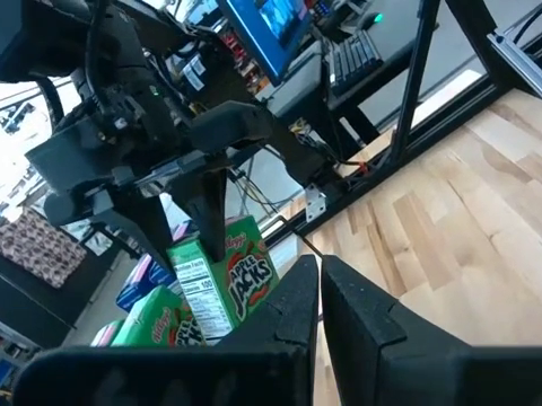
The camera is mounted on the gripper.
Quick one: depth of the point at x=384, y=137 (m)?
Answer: 0.803m
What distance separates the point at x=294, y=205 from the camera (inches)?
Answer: 35.3in
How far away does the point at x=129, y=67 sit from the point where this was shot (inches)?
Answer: 10.6in
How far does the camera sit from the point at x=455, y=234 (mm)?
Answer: 479mm
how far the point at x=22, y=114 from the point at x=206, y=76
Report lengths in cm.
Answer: 601.4cm
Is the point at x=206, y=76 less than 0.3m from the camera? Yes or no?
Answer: no
